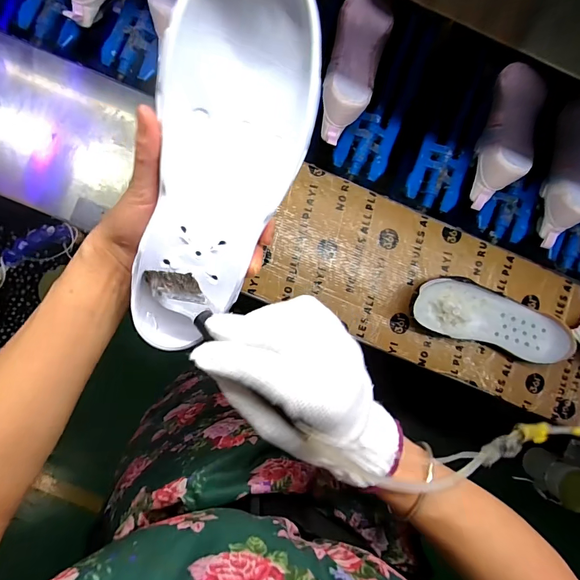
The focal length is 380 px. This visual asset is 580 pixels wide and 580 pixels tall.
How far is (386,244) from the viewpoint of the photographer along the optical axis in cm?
61.3

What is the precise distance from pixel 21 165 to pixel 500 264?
30.64 inches

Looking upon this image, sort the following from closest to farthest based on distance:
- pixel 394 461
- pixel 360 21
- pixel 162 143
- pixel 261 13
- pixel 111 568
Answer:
pixel 111 568 < pixel 261 13 < pixel 162 143 < pixel 394 461 < pixel 360 21

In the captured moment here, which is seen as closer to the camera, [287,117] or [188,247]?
[287,117]

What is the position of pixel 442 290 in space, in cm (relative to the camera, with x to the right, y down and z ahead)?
(23.9, 0.1, 59.0)

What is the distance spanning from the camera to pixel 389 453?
26.9cm

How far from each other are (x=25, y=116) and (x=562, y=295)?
0.89 meters

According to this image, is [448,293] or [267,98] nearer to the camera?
[267,98]

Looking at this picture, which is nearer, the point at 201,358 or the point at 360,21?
the point at 201,358

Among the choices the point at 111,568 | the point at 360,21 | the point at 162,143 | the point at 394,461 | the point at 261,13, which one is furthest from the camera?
the point at 360,21

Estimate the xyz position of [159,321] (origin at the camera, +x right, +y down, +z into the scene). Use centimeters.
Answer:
(-10.3, 2.5, 29.7)

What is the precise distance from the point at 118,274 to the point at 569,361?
26.76 inches

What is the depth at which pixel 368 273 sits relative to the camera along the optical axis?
0.61m

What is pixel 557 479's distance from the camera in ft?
2.21

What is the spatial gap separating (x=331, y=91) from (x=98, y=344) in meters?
0.48

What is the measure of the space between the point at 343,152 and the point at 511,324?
1.286ft

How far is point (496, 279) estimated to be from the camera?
24.35 inches

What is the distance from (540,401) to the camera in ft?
2.02

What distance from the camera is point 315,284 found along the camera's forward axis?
0.60m

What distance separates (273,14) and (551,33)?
0.65 meters

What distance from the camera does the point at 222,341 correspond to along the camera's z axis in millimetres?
236

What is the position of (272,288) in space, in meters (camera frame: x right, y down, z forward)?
(-0.028, -0.003, 0.602)

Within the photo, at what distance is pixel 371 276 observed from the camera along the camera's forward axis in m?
0.61
